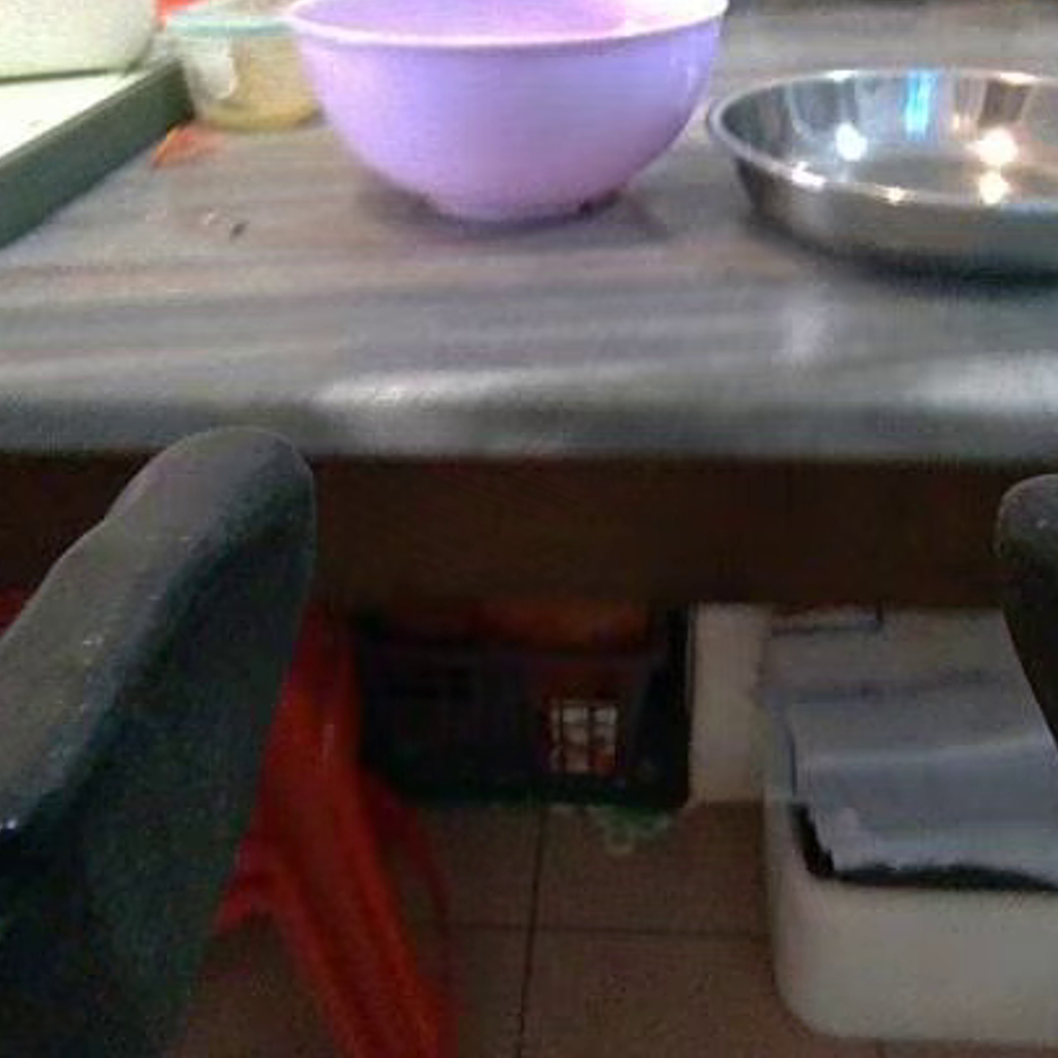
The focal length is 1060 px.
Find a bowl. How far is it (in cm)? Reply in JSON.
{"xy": [509, 82], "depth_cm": 28.5}
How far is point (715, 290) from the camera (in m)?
0.297
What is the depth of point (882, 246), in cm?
28.3
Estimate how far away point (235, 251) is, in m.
0.331
